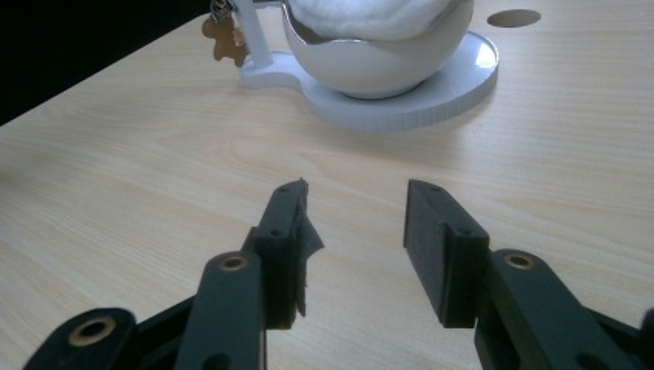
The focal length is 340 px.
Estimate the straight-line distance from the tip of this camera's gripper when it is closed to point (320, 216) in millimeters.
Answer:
92

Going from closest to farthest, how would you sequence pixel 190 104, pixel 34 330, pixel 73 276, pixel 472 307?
pixel 472 307, pixel 34 330, pixel 73 276, pixel 190 104

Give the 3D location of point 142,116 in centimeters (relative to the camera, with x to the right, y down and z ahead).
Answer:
(-19.9, -7.4, 36.2)

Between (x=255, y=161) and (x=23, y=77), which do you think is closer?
(x=255, y=161)

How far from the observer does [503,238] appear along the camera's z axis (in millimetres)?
165

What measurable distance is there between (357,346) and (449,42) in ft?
0.60

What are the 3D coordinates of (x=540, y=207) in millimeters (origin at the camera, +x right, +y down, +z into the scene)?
(111, 12, 173)

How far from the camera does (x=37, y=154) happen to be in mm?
349

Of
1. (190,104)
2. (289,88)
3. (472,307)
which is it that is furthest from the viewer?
(190,104)

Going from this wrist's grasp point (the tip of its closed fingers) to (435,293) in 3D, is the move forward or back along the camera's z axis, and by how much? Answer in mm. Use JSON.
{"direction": "back", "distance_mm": 32}

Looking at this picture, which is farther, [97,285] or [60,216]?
[60,216]

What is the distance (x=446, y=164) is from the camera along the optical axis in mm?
210

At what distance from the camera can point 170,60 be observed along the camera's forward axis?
47.8cm

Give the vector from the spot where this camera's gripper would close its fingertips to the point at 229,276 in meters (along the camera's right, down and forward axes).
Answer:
(-0.028, 0.011, -0.047)

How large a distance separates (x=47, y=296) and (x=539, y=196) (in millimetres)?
291

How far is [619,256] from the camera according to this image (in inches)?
5.78

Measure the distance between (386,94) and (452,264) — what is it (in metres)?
0.19

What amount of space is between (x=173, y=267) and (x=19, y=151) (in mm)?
309

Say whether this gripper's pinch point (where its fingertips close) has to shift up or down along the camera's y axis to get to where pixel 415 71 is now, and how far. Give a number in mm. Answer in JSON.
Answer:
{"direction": "up", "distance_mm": 81}

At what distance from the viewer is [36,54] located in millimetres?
519

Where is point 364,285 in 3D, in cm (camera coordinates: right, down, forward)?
(1.9, 4.9, 16.3)

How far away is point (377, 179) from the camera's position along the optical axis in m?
0.21

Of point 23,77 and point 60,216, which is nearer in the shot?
point 60,216

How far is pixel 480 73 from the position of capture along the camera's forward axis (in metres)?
0.25

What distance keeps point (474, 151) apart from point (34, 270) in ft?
0.98

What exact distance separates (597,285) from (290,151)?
7.68 inches

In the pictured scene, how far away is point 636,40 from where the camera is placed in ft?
0.87
